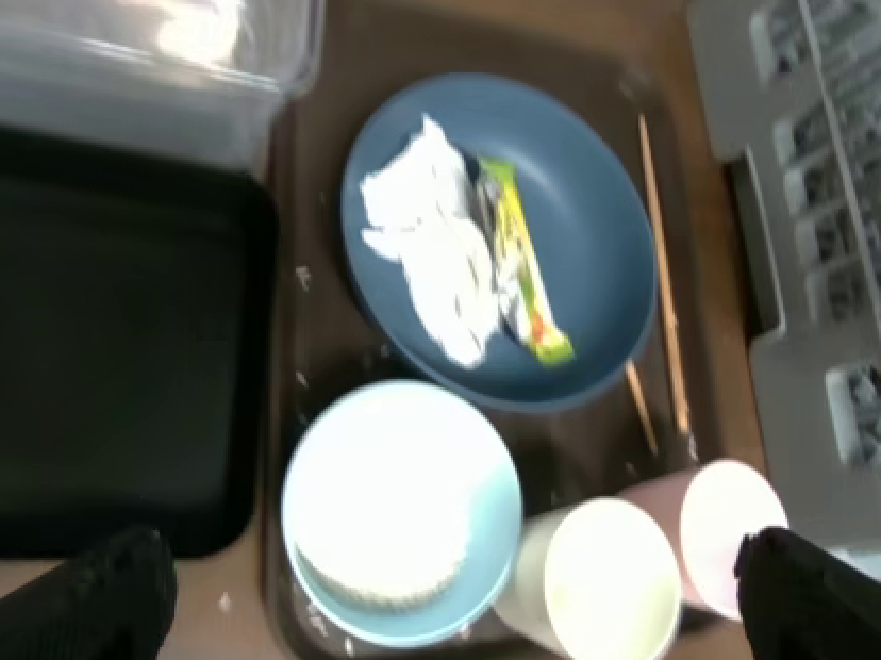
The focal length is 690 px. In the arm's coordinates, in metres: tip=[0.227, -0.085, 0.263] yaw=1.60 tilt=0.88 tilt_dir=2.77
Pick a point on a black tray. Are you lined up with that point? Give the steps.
Black tray: at (20, 277)
Where the gripper would land, going straight down: (212, 556)
Error right in the image ~ -0.101 m
Error up in the image ~ 0.124 m
Image right, in the arm's axes = (cos(yaw), sin(yaw)) = (cos(1.60), sin(1.60)) = (-0.029, 1.000)
Image up, in the arm's axes = (-sin(yaw), cos(yaw)) = (-1.000, -0.029)
Move = error right * image right + error up * image up = -0.101 * (-0.029, 1.000) + 0.124 * (-1.000, -0.029) = (-0.121, -0.105) m
Target = tip + move = (0.227, -0.085) + (-0.121, -0.105) = (0.106, -0.190) m
Distance to move = sqrt((-0.121)**2 + (-0.105)**2) = 0.160 m
Lined up (within 0.02 m)? 0.160 >= 0.02, so no
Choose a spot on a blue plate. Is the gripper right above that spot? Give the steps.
Blue plate: at (507, 124)
Where the gripper would land, going straight down: (212, 556)
Error right in the image ~ 0.145 m
Error up in the image ~ 0.261 m
Image right, in the arm's axes = (cos(yaw), sin(yaw)) = (cos(1.60), sin(1.60)) = (-0.029, 1.000)
Image up, in the arm's axes = (-sin(yaw), cos(yaw)) = (-1.000, -0.029)
Move = error right * image right + error up * image up = 0.145 * (-0.029, 1.000) + 0.261 * (-1.000, -0.029) = (-0.265, 0.137) m
Target = tip + move = (0.227, -0.085) + (-0.265, 0.137) = (-0.038, 0.052) m
Distance to move = sqrt((-0.265)**2 + 0.137**2) = 0.298 m
Lined up (within 0.02 m)? 0.298 >= 0.02, so no
